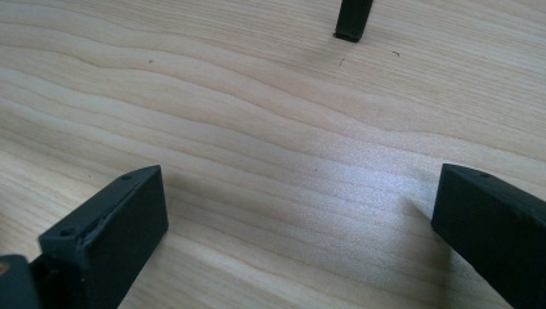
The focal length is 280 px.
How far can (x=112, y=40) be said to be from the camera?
0.386 ft

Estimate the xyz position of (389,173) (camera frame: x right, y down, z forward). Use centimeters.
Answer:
(3.8, 0.6, 9.0)

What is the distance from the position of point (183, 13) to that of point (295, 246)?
11.1 centimetres

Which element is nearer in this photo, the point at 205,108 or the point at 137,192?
the point at 137,192

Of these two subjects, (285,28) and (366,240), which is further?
(285,28)

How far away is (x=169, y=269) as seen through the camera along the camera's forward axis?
0.253ft

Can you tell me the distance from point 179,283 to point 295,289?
0.031 metres

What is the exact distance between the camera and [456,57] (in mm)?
114

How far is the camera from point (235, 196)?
0.087 meters

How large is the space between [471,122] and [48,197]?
143 mm

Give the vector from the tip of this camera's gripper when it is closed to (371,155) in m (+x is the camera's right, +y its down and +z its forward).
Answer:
(0.024, -0.006, -0.019)

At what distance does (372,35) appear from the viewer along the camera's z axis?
11.9 centimetres

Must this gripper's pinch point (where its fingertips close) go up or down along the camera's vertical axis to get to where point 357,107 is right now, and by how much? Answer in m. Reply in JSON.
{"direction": "up", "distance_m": 0.024}

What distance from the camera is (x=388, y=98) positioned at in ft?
0.341

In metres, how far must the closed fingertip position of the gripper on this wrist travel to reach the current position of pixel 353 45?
0.058

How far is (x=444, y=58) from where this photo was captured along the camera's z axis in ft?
0.372

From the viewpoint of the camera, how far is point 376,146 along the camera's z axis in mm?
94

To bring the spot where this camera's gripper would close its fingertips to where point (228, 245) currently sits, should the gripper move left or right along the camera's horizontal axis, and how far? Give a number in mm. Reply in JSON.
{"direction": "left", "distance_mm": 21}

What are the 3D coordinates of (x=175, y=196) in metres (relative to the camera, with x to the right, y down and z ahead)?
(-0.030, 0.013, 0.086)

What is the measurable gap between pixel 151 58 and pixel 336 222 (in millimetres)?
95

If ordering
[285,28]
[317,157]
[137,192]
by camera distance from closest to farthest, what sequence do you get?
[137,192] → [317,157] → [285,28]

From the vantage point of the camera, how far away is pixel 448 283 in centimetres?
7.5

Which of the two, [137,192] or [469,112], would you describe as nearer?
[137,192]

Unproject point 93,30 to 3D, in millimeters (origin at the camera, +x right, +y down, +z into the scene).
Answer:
(-78, -54, 121)

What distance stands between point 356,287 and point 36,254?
8.8 cm

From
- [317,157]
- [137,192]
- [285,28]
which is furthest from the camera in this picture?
[285,28]

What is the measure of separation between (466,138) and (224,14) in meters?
0.109
